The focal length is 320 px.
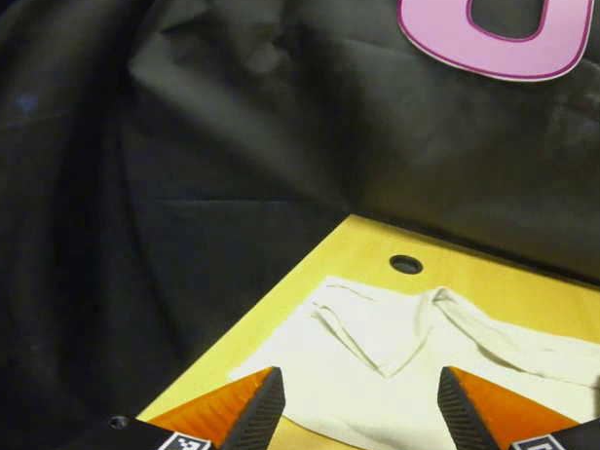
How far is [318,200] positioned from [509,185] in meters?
0.327

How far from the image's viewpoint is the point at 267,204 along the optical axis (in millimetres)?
548

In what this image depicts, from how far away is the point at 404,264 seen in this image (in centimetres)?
46.1

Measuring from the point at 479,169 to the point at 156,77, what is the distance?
0.552m

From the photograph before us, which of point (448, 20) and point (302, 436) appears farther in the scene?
point (448, 20)

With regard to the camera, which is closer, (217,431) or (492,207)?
(217,431)

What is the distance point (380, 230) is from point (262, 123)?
0.983 ft

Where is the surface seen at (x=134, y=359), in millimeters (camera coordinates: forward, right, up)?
(508, -348, -290)

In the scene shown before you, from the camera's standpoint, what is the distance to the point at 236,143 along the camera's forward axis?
499mm

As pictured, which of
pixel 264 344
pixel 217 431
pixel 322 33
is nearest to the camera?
pixel 217 431

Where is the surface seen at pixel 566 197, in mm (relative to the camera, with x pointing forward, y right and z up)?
(358, 414, 59)

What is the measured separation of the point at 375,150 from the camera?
1.565ft

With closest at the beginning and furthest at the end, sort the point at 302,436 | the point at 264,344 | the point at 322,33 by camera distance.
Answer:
the point at 302,436 < the point at 264,344 < the point at 322,33

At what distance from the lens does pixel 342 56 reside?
16.33 inches

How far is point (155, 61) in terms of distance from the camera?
41.3 cm

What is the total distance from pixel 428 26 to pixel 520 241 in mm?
429

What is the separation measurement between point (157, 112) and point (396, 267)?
48.8 cm

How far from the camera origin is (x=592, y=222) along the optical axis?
348 mm

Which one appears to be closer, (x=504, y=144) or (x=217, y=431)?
(x=217, y=431)

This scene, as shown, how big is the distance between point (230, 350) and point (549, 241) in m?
0.522

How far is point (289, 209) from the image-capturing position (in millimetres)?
557

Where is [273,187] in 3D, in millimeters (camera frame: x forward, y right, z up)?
(536, -48, 73)

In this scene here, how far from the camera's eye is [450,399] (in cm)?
10.6
